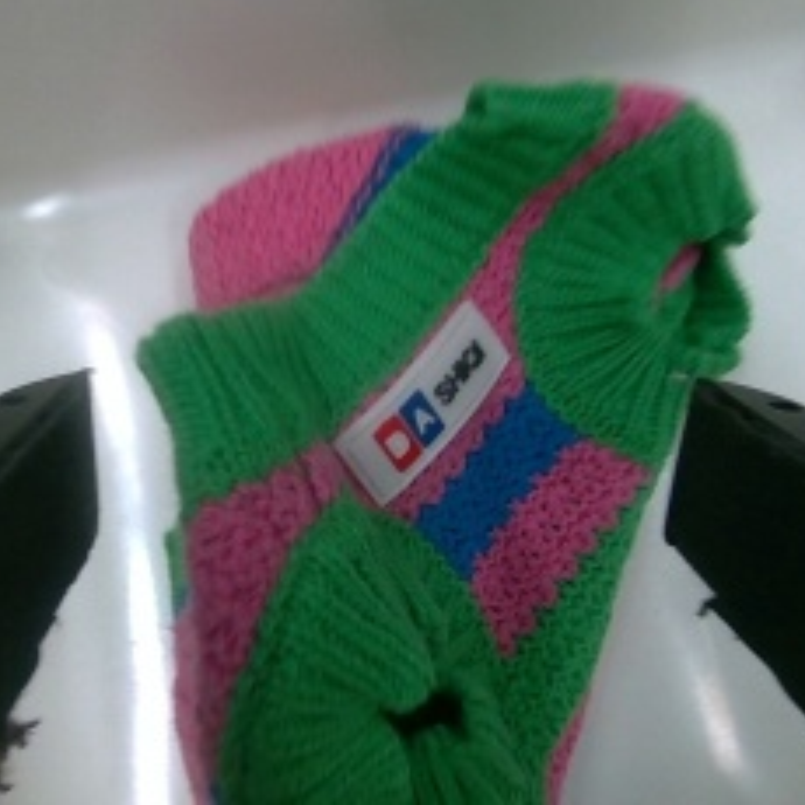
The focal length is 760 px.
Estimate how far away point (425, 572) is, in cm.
12.3
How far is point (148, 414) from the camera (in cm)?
17.0
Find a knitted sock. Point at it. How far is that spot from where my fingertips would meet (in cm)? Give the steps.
Where the fingertips would meet: at (366, 428), depth ≈ 11.2 cm
Knitted sock: at (278, 218), depth ≈ 14.7 cm
Forward = object depth - fingertip depth = 14.7 - 11.2 = 3.5 cm
Right of the fingertips ≈ -1.4 cm
Down from the fingertips ≈ -3.8 cm
Total distance = √(forward² + right² + down²) = √(3.5² + (-1.4)² + (-3.8)²) = 5.4 cm
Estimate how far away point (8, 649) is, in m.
0.073
